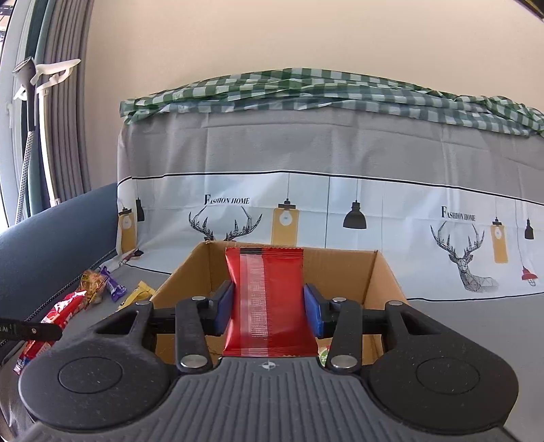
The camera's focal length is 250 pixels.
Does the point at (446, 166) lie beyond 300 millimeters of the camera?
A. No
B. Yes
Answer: B
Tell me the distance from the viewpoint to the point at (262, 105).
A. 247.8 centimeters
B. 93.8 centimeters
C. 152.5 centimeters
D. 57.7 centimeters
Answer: D
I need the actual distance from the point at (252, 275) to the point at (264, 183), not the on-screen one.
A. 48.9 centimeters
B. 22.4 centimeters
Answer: A
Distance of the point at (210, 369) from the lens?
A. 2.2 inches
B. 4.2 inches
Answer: A
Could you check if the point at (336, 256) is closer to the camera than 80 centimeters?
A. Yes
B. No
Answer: A
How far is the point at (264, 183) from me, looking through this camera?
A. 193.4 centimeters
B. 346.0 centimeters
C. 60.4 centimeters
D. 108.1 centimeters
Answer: C
